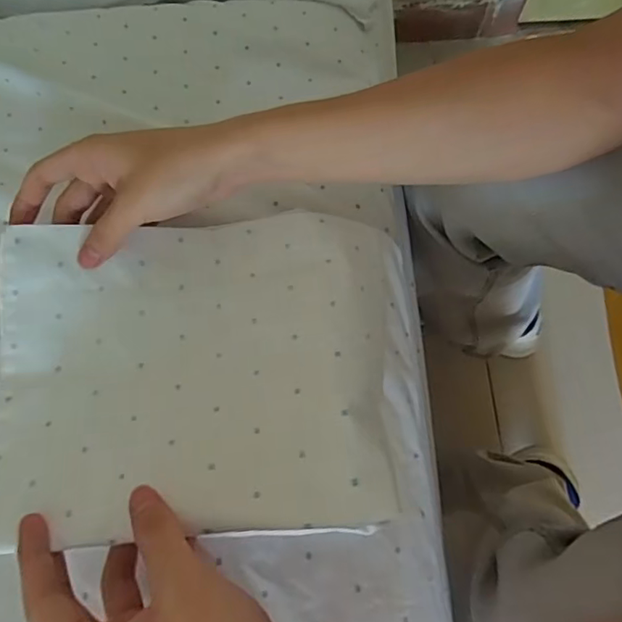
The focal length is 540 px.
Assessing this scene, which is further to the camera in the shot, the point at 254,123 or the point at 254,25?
the point at 254,25

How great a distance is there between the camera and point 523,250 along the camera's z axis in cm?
46.1

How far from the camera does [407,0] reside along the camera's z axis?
997mm

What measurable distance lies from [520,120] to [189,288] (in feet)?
0.815

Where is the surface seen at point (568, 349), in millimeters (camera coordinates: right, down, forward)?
(392, 43, 868)

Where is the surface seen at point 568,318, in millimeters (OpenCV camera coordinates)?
(395, -2, 865)

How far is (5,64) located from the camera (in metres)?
0.427

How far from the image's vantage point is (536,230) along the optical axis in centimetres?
43.3

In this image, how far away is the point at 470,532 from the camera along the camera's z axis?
69.3 centimetres

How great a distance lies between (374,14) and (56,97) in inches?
11.98

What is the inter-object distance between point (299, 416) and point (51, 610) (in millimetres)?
149

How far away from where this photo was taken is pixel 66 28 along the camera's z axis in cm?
44.1

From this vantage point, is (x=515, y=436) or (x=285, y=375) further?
(x=515, y=436)

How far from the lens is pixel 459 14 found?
1.049m

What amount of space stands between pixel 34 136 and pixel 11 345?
18.2 centimetres

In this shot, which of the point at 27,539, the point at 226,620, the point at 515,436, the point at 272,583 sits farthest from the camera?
the point at 515,436

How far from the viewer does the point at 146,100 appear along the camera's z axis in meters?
0.433

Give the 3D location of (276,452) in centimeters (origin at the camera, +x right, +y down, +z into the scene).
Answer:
(-2.1, 7.4, 32.6)

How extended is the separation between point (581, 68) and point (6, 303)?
0.395 meters

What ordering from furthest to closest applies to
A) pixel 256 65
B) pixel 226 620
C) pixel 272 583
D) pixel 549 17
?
pixel 549 17 > pixel 256 65 > pixel 272 583 > pixel 226 620

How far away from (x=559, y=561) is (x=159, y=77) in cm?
46.7

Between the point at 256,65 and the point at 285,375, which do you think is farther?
the point at 256,65

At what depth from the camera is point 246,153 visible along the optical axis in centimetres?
32.0
